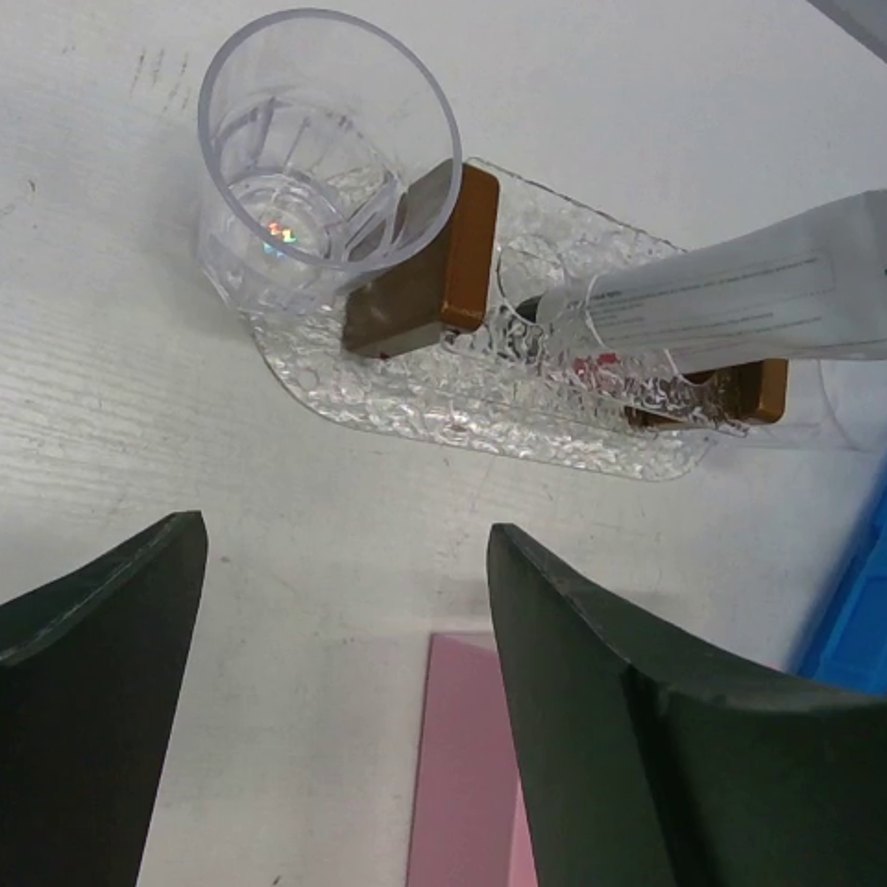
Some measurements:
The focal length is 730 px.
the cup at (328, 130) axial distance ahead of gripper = 18.7 centimeters
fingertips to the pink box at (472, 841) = 19.8 centimeters
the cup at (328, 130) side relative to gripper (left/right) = left
